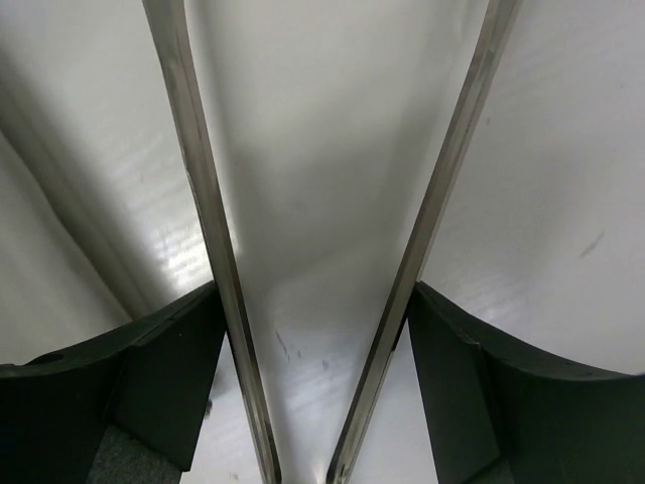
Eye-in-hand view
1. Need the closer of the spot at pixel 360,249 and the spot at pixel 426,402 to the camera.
The spot at pixel 426,402.
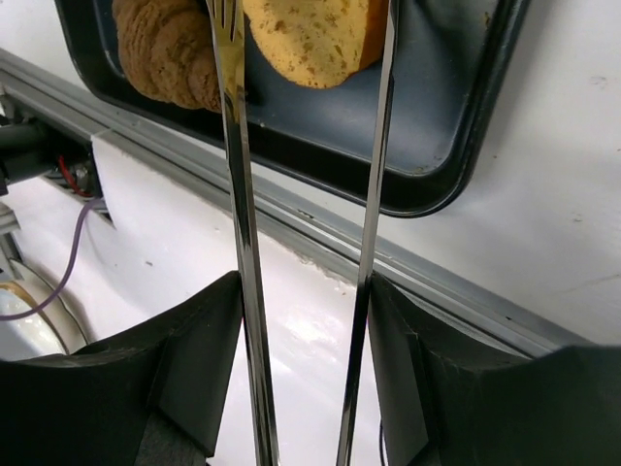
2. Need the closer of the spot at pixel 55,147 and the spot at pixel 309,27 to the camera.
The spot at pixel 309,27.
